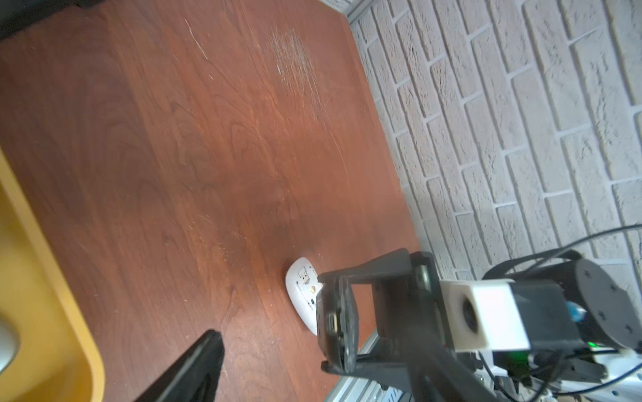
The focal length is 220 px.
The depth of the spot at pixel (376, 223) exceeds that of the white mouse seen at (302, 295) by 22.0 centimetres.
The depth of the spot at pixel (501, 226) is 57.7 centimetres.
The camera sees the spot at pixel (121, 351) at a depth of 20.4 centimetres.
Compared with the spot at pixel (148, 219), the spot at pixel (362, 102) is farther from the lens by 38.5 centimetres.
The spot at pixel (336, 204) has a depth from the camera of 45.4 centimetres.
The depth of the spot at pixel (567, 49) is 43.6 centimetres.
